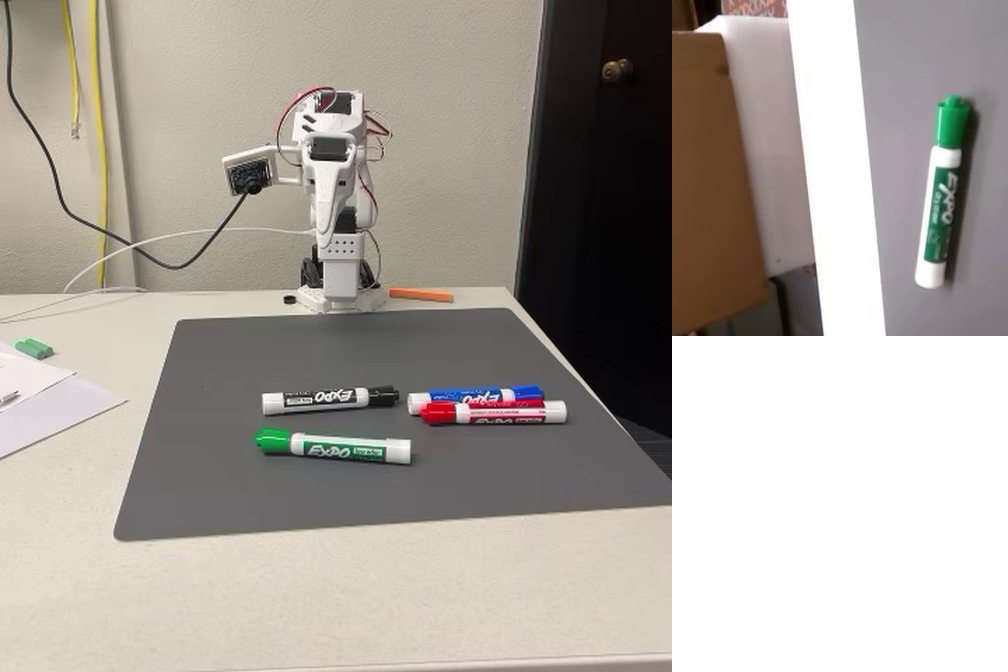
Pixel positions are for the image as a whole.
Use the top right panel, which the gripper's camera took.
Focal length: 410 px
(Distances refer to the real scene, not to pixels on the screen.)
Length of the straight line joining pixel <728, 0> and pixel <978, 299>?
99.0 cm
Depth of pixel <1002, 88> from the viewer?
20.8 cm
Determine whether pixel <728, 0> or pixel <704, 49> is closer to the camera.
pixel <704, 49>
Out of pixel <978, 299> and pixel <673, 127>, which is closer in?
pixel <978, 299>
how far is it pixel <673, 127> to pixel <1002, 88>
51.6 cm
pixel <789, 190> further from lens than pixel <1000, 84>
yes
